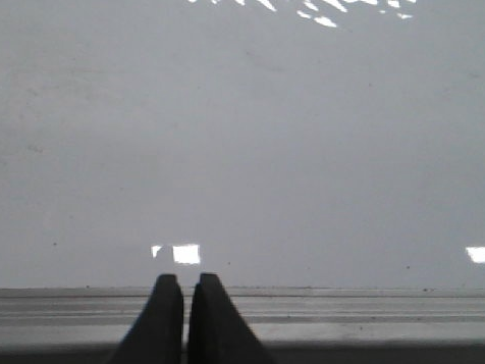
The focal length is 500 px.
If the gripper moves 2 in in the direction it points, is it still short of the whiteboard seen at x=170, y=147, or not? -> yes
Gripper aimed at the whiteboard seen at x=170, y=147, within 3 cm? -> yes
